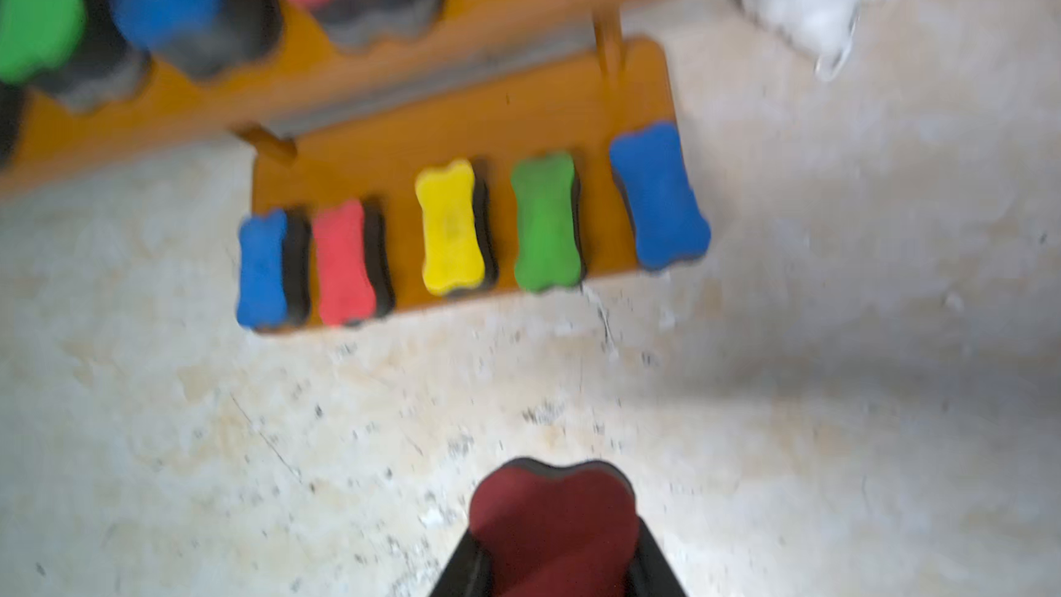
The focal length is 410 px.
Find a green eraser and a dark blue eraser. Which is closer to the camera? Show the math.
Green eraser: at (544, 180), depth: about 23.0 cm
Dark blue eraser: at (671, 228), depth: about 20.8 cm
Comparison: 20.8 < 23.0
Closer: dark blue eraser
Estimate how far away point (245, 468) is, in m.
0.28
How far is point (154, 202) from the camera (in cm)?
33.3
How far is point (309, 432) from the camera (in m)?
0.27
